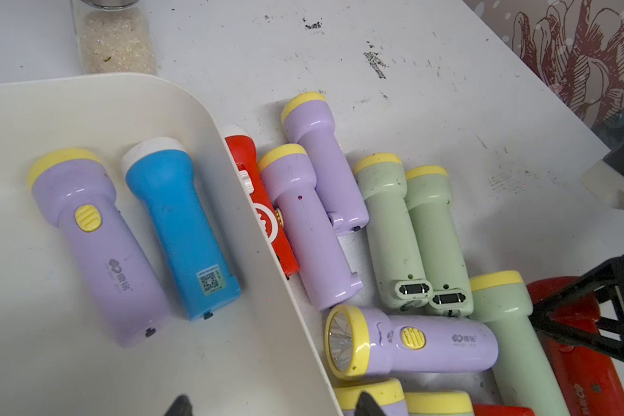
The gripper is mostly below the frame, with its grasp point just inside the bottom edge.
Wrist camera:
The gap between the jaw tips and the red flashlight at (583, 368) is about 29.0 cm.
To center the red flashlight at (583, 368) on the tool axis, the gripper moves 24.1 cm to the right and 11.7 cm down.
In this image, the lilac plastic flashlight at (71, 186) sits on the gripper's left.
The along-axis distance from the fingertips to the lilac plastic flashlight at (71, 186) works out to 12.3 cm.
